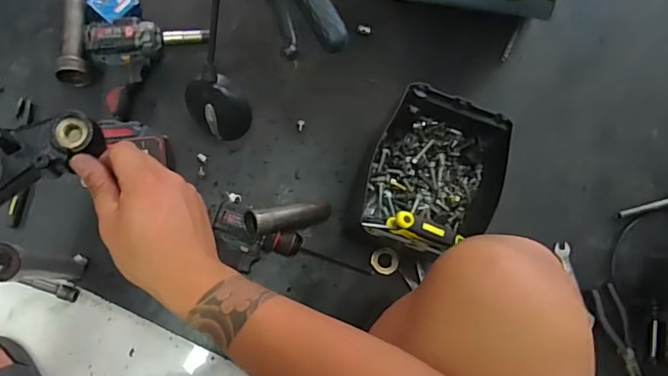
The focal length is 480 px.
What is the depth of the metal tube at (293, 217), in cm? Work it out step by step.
Endpoints: (243, 223), (331, 212)
Physical size ≈ 13.3 cm
Size in the image = √((331 − 243)² + (223 − 212)²) = 89 px
Distance = focal length × physical size / size in the image = 480 × 13.3 / 89 = 71.7 cm
